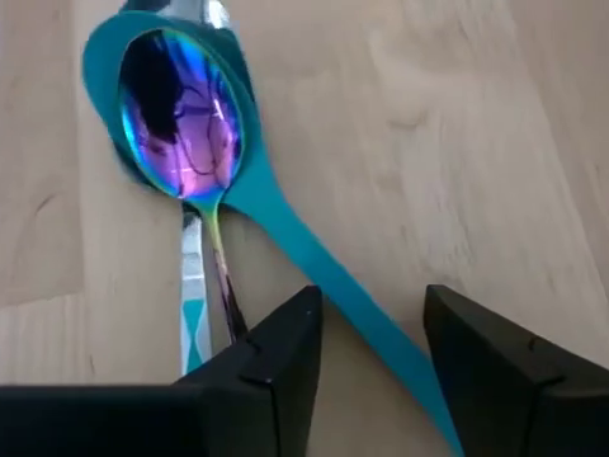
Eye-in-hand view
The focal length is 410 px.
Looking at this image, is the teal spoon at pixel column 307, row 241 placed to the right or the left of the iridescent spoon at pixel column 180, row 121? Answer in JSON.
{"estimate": "right"}
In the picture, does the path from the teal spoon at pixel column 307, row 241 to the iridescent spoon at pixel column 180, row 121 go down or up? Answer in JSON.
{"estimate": "up"}
